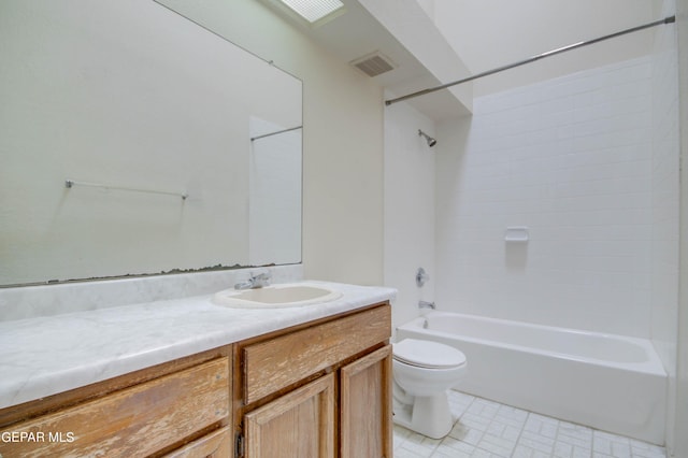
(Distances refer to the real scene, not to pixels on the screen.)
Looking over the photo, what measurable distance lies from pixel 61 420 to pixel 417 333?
7.14 ft

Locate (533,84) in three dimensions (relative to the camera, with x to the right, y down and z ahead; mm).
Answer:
(1531, -1167, 2588)

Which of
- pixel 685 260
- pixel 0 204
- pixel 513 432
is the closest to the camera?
pixel 0 204

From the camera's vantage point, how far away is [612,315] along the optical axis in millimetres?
2271

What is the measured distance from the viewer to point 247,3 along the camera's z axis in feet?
4.65

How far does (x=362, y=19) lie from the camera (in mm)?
1563

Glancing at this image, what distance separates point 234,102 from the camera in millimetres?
1385

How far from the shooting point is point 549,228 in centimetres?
250

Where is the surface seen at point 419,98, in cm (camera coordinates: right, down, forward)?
(59, -101, 248)

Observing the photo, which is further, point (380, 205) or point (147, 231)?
point (380, 205)

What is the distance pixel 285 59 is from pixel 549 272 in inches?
94.7

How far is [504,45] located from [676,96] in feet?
5.33

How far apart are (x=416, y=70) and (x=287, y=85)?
0.90 meters

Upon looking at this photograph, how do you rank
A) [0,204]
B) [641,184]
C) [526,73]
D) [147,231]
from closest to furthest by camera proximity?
[0,204]
[147,231]
[641,184]
[526,73]

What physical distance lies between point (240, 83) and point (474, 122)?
2185mm

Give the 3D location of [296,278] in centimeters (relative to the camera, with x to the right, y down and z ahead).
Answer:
(-24, 25, 160)

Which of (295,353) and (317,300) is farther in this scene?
(317,300)

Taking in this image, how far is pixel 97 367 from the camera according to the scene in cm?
52

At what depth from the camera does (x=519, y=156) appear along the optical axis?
2.62 m

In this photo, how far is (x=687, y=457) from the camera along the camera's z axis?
1.25m

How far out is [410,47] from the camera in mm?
1826

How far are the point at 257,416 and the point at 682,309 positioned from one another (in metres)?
1.80

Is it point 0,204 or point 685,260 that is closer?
point 0,204
